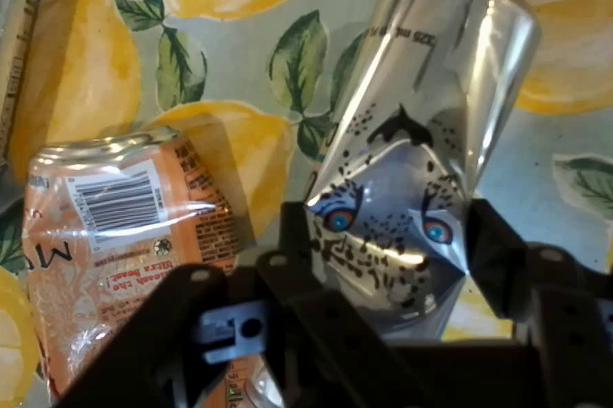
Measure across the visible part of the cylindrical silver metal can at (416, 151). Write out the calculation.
True size ≈ 4.8 cm
Opposite edges: (331, 126), (481, 171)
Size in pixels = √((481 − 331)² + (171 − 126)²) = 157 px
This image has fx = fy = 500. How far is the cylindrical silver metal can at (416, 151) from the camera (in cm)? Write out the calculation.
Depth = focal length × true size ÷ size in pixels = 500 × 4.8 ÷ 157 = 15.3 cm
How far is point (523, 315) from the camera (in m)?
0.117
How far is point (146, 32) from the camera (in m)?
0.222
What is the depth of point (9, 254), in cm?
23.3
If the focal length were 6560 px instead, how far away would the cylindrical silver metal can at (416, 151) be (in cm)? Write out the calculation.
Depth = focal length × true size ÷ size in pixels = 6560 × 4.8 ÷ 157 = 200.6 cm
